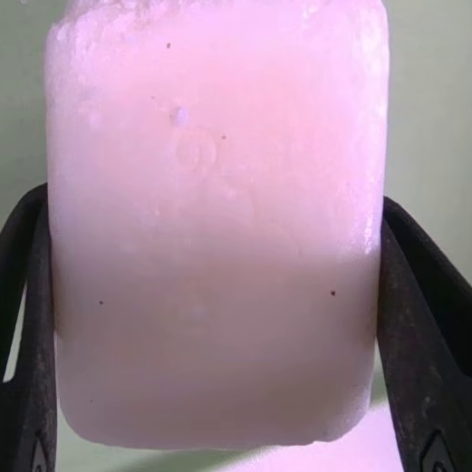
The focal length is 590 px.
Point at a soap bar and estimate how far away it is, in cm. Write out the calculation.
Location: (216, 81)
Endpoints: (50, 216), (380, 216)
Size in pixels = 380 - 50 = 330 px
Actual size ≈ 6.2 cm
Depth = focal length × actual size / size in pixels = 590 × 6.2 / 330 = 11.1 cm
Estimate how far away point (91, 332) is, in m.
0.114
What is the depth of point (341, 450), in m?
0.231
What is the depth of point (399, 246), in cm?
11.0
